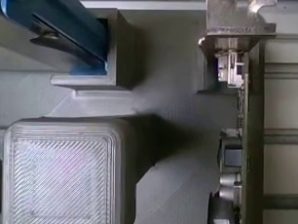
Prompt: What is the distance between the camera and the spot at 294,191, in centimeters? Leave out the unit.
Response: 21.8

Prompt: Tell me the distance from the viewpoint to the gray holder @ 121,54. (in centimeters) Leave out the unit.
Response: 19.5

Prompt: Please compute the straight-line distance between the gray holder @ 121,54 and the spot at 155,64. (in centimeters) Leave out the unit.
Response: 3.4

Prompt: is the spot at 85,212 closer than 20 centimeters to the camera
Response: Yes

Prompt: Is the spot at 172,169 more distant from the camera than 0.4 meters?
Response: No

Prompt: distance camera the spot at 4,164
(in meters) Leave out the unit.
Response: 0.089

